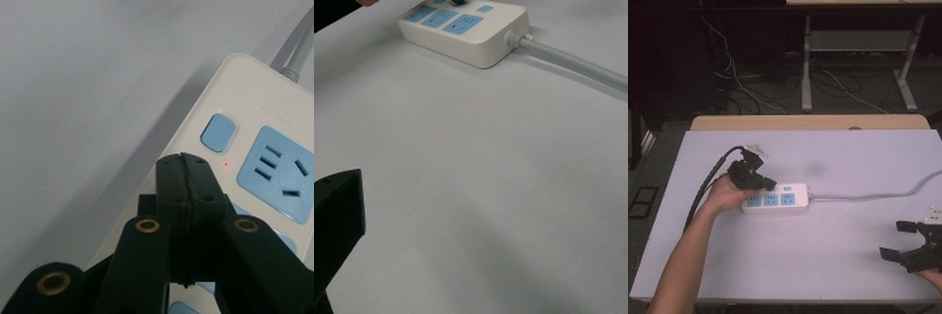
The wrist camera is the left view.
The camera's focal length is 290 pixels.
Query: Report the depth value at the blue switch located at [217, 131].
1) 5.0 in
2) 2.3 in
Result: 1) 5.0 in
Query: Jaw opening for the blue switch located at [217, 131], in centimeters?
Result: 1.2 cm
